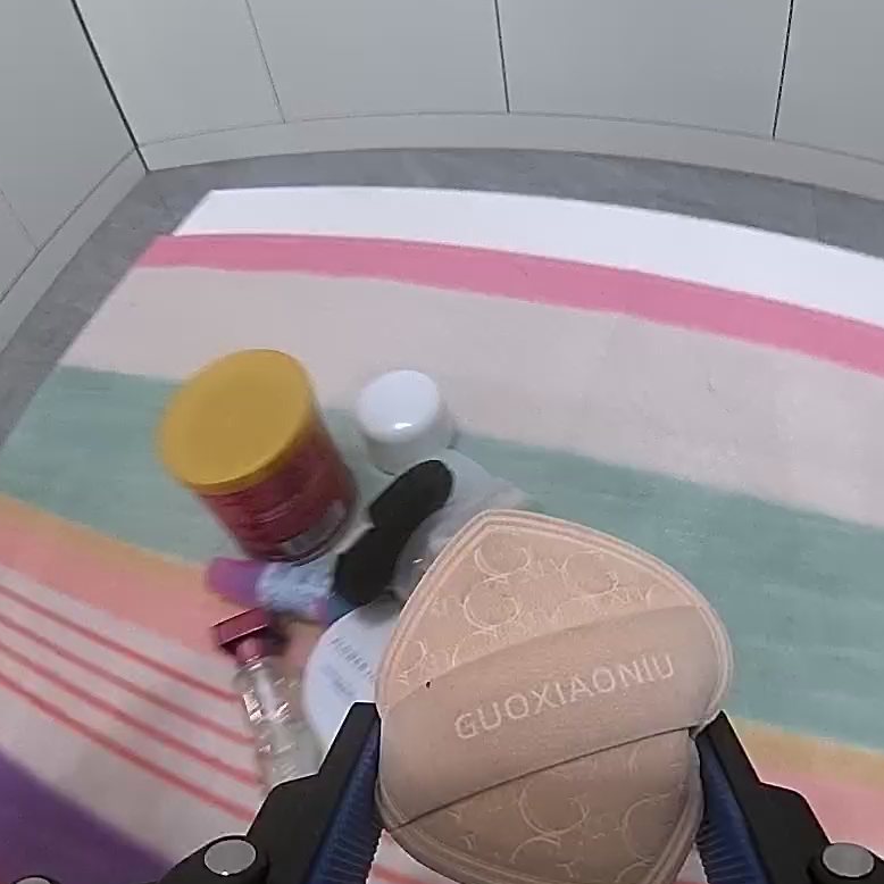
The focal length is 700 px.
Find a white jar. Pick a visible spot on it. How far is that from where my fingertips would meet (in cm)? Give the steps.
Where the fingertips would meet: at (534, 734), depth ≈ 12.9 cm
White jar: at (403, 419), depth ≈ 24.9 cm
Ahead = object depth − fingertip depth = 24.9 − 12.9 = 12.0 cm
Right of the fingertips ≈ -4.7 cm
Down from the fingertips ≈ -8.1 cm
Total distance = √(ahead² + right² + down²) = √(12.0² + (-4.7)² + (-8.1)²) = 15.2 cm
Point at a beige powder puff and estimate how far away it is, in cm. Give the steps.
Pixel: (545, 726)
Edges: (377, 678), (695, 745)
Apparent span = √((695 − 377)² + (745 − 678)²) = 325 px
Real span ≈ 5.2 cm
Distance = focal length × real span / apparent span = 700 × 5.2 / 325 = 11.2 cm
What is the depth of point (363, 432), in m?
0.25
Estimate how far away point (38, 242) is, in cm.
105.5
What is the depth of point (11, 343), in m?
1.05
